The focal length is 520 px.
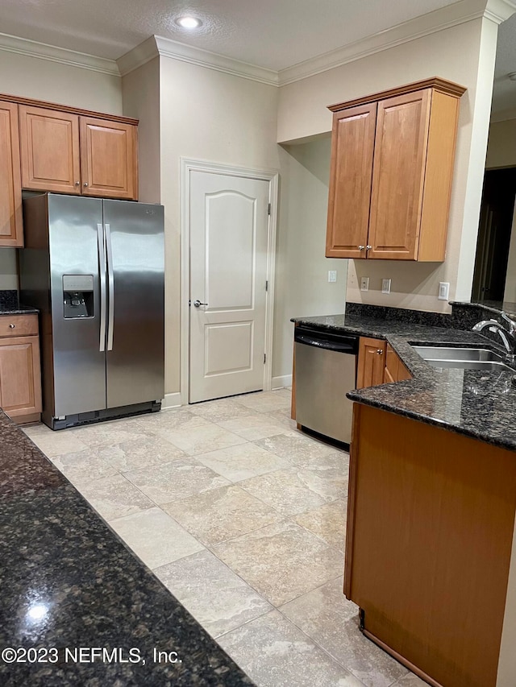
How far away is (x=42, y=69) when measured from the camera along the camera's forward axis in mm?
4117

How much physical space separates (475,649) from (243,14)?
12.1ft

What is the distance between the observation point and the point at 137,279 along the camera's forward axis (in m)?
4.01

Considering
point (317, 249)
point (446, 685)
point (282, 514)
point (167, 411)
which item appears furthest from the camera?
point (317, 249)

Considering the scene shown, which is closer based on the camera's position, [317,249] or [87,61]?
[87,61]

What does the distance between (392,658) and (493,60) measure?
3398mm

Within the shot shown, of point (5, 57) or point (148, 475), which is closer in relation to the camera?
point (148, 475)

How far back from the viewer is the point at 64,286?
3.68m

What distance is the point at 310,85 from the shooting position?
14.4 feet

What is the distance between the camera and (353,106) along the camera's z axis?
11.8 feet

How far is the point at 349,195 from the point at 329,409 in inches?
60.2

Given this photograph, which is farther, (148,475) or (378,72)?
(378,72)

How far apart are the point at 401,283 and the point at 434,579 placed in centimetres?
257

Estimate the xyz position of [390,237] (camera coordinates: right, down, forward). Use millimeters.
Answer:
(885, -710, 3459)

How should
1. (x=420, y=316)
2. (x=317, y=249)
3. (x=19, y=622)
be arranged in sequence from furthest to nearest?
1. (x=317, y=249)
2. (x=420, y=316)
3. (x=19, y=622)

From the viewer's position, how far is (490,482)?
4.67 feet

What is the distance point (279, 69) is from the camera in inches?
177

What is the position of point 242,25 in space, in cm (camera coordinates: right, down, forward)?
(-11, -222, 361)

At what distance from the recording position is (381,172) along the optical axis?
346 cm

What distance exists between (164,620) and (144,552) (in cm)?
184

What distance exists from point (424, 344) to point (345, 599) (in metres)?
1.50

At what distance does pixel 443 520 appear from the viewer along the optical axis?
1.56 meters

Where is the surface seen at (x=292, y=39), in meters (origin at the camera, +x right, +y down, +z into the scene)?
(0.25, -2.26, 3.84)
